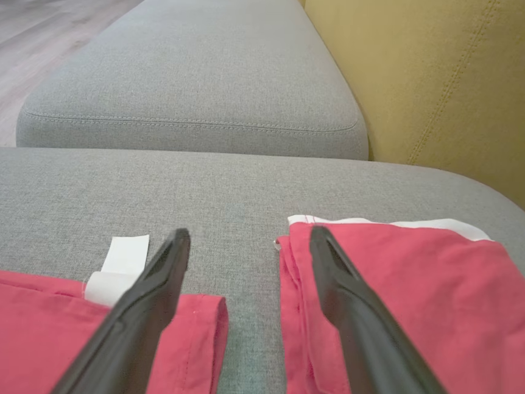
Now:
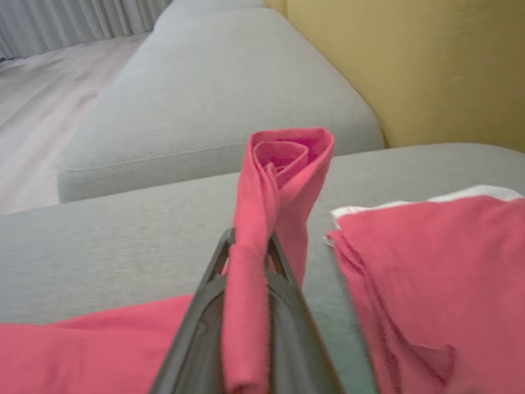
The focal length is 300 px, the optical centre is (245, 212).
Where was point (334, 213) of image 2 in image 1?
[289, 218]
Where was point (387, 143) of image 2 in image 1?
[371, 155]
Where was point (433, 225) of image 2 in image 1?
[389, 252]
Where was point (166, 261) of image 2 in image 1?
[96, 233]
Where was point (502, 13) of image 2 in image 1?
[514, 44]
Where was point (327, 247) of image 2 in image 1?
[275, 252]
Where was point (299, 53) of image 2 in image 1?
[305, 43]
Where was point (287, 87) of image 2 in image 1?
[283, 75]
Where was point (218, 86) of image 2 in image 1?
[211, 58]
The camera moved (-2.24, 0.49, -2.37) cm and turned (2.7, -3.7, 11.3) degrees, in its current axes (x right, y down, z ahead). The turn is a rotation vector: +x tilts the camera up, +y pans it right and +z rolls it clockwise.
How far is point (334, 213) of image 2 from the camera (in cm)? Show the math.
In image 1: (289, 218)
Lens distortion: small
Without the rotation = (289, 218) rotated by (-2.7, 3.7, -11.3) degrees = (311, 221)
Parallax in x = 311 − 334 = -23 px
Pixels from centre = 311 − 245 = 66 px
Depth = (focal length × move right − pixels from centre × move ahead) ÷ parallax = (300 × (-2.24) − 66 × (-2.37)) ÷ (-23) = (-672 − (-156.42)) ÷ (-23) = -515.58 ÷ (-23) = 22.4 cm
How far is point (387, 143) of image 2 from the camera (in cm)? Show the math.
In image 1: (371, 155)
Lens distortion: small
Without the rotation = (371, 155) rotated by (-2.7, 3.7, -11.3) degrees = (380, 142)
Parallax in x = 380 − 387 = -7 px, too small to triangulate
Estimated depth ≈ 51.1 cm
